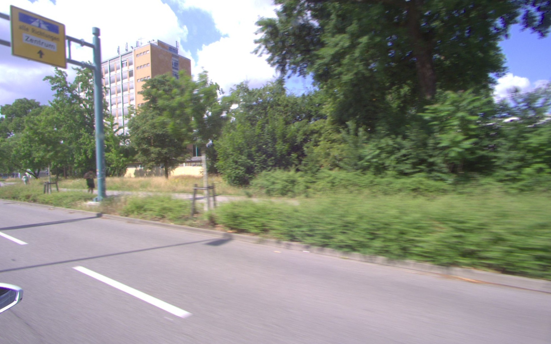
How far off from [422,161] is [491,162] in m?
2.21

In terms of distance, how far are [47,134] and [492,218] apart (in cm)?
2103

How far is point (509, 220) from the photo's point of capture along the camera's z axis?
4.29m

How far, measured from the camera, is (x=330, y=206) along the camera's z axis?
19.3ft

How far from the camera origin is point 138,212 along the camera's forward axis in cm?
1044

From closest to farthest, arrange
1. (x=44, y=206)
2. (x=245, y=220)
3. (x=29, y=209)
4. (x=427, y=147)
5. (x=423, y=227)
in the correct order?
(x=423, y=227) → (x=245, y=220) → (x=427, y=147) → (x=29, y=209) → (x=44, y=206)

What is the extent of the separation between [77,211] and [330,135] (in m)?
20.3

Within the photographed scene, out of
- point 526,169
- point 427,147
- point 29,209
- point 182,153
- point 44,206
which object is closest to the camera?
point 526,169

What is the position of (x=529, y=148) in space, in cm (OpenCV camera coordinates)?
(788, -70, 888)

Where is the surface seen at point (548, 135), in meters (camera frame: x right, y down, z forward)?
(7.89, -1.01, 8.27)

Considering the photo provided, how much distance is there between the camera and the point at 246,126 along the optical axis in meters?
20.4

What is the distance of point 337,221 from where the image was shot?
5508mm

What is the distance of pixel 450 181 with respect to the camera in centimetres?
1006

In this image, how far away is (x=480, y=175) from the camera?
9902 mm

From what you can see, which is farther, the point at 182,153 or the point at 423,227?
the point at 182,153

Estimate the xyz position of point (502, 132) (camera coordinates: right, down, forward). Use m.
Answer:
(7.74, -1.29, 9.76)

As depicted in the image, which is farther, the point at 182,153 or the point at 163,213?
the point at 182,153

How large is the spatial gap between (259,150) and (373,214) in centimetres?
1502

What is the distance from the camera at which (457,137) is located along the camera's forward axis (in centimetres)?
966

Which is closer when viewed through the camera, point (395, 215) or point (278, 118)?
point (395, 215)

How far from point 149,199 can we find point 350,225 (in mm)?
7987

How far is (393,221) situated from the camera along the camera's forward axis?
4900 millimetres

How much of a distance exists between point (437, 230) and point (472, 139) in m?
6.37
